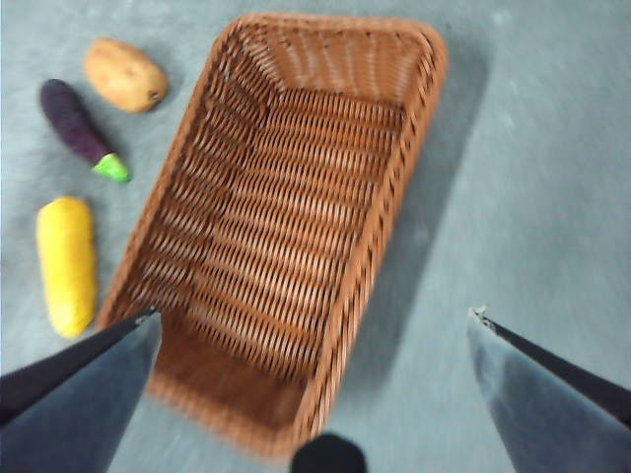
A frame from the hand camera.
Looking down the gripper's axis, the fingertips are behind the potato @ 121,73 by 32.9 cm.
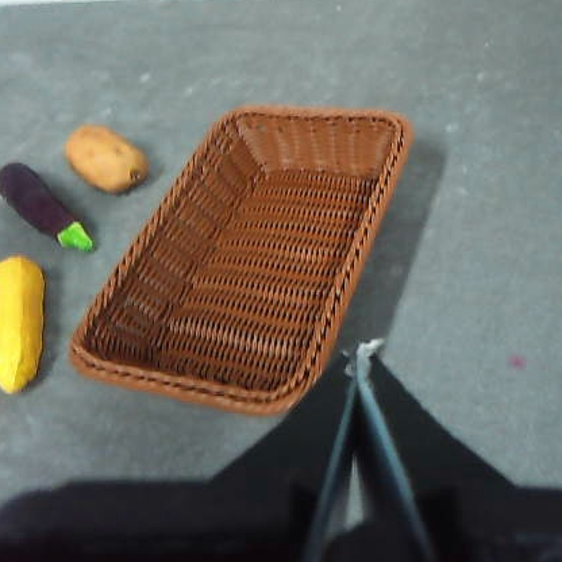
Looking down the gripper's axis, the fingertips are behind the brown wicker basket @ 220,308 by 33.7 cm.
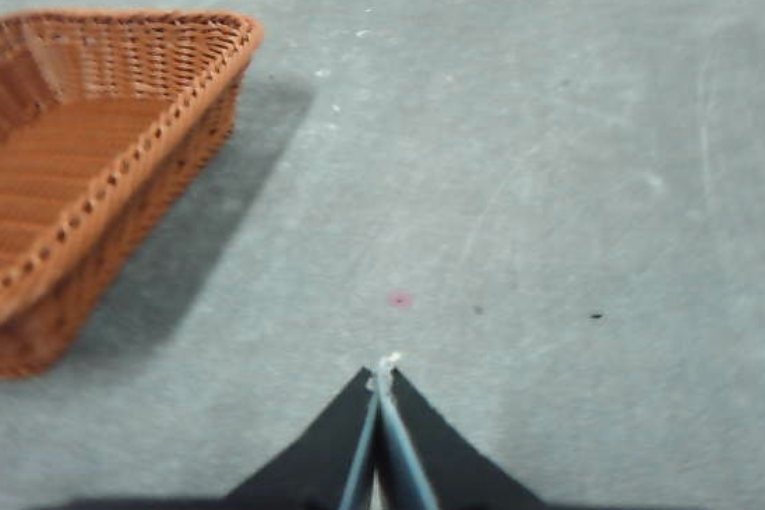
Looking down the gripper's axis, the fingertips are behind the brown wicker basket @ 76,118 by 32.8 cm.
